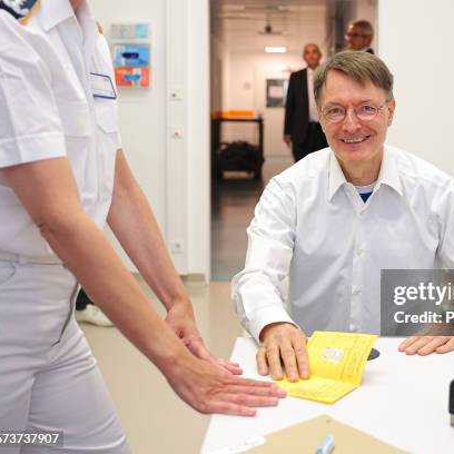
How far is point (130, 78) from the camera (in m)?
5.523
